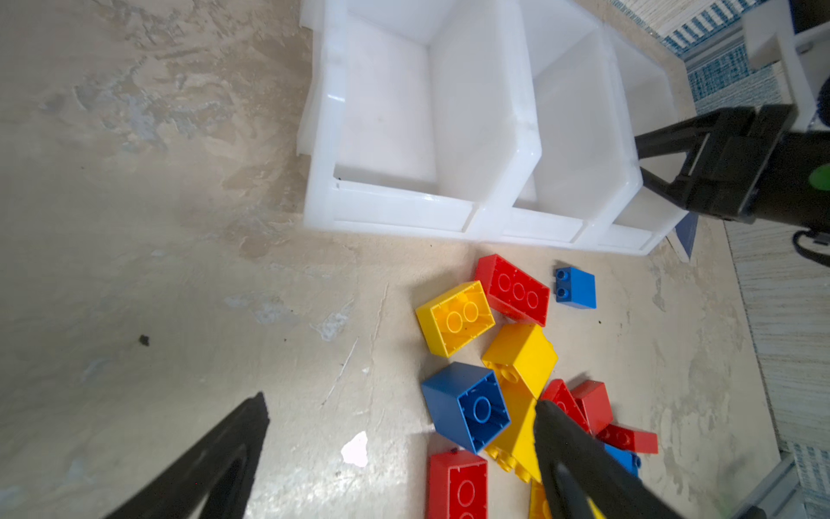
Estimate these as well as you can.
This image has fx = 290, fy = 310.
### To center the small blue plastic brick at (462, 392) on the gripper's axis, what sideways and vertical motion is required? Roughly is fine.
Right by 4 centimetres and down by 5 centimetres

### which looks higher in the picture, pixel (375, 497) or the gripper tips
The gripper tips

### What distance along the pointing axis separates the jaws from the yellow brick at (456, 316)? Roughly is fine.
10 centimetres

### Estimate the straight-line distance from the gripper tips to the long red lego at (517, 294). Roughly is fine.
17 centimetres

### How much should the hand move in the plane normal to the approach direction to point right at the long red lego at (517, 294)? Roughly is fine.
Right by 10 centimetres and down by 5 centimetres

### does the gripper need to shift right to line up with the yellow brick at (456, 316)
Yep

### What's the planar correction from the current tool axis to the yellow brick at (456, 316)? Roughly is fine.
Right by 4 centimetres and down by 4 centimetres

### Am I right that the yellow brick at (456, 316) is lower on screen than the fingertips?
Nope

